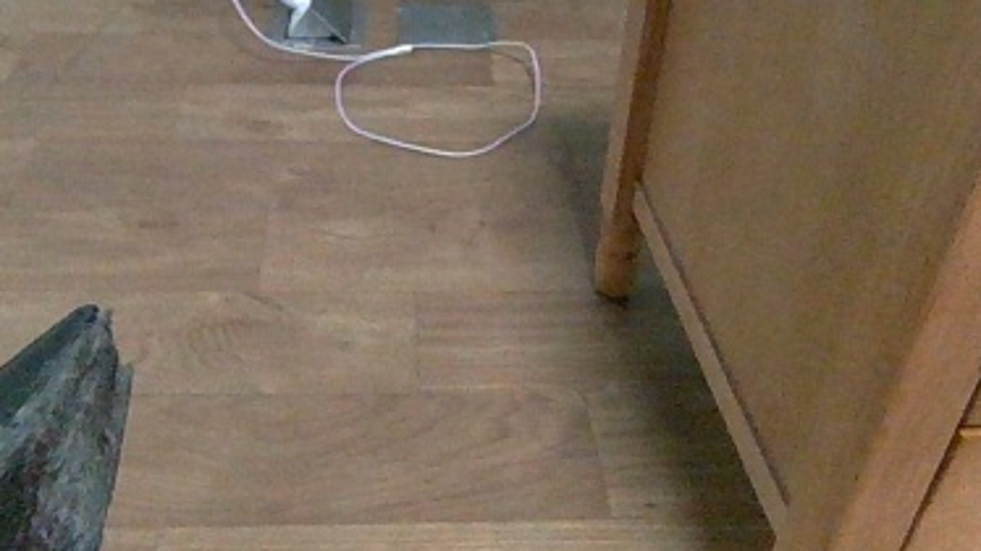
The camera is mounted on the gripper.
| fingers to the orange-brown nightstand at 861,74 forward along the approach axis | 32.8 cm |
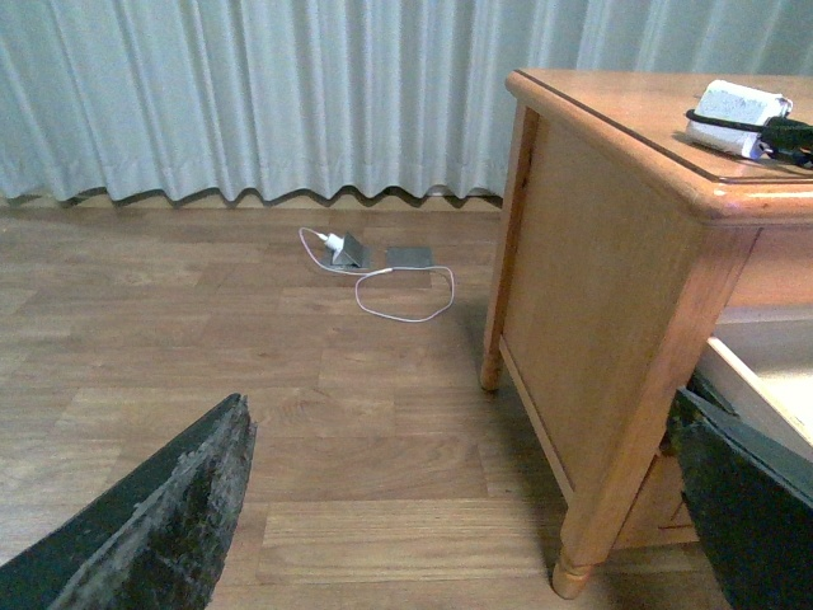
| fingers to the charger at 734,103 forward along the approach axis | 26.8 cm |
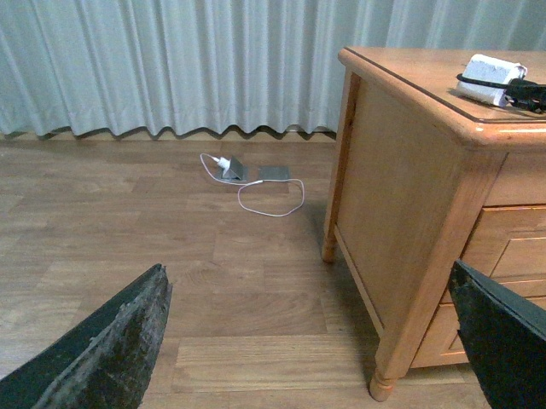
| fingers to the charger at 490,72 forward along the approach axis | 26.7 cm |
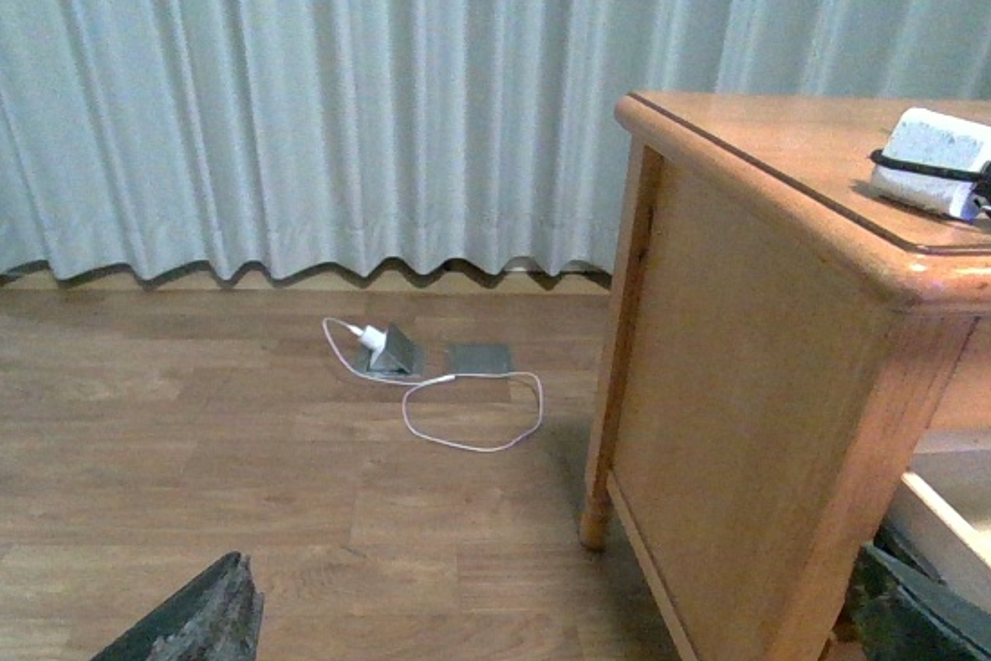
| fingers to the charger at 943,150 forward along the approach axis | 26.3 cm |
